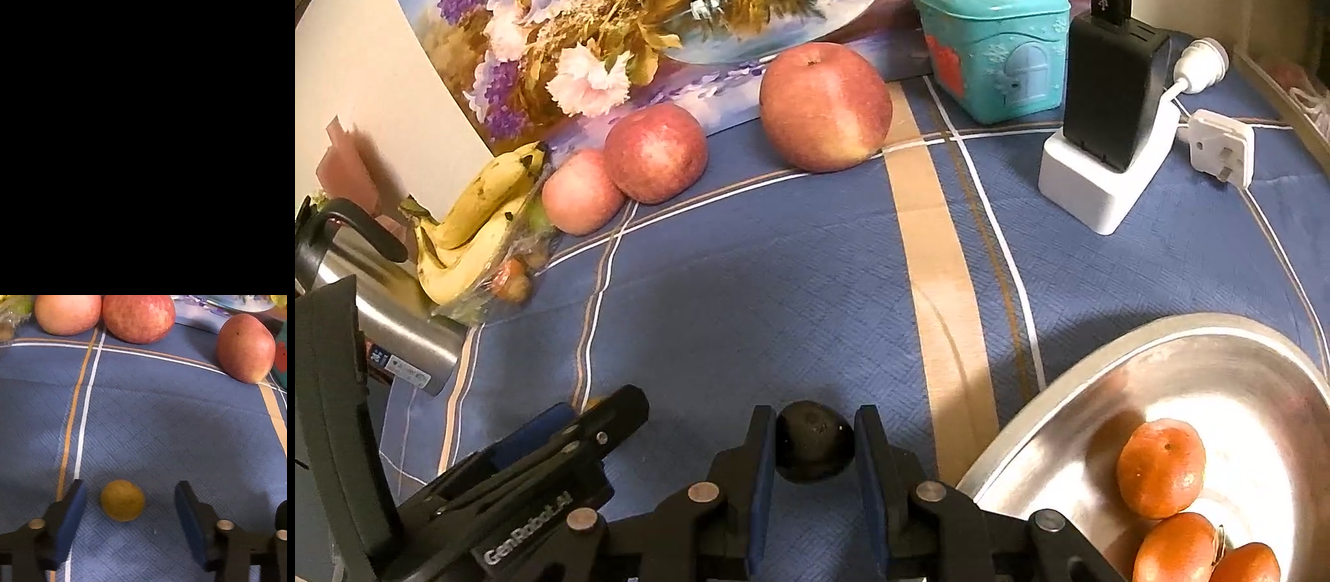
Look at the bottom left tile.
Q1. Hey, how wide's the small round yellow-brown fruit at column 122, row 500? Tell me briefly.
A1. Approximately 2.7 cm.

Q2. What's nearer the camera in this picture, the small round yellow-brown fruit at column 122, row 500 or the blue checked tablecloth at column 142, row 411? Answer in a sentence.
A2. The small round yellow-brown fruit is the nearer one.

Q3. How far does the small round yellow-brown fruit at column 122, row 500 sit from the blue checked tablecloth at column 142, row 411? Tell me briefly.
A3. 7.7 cm

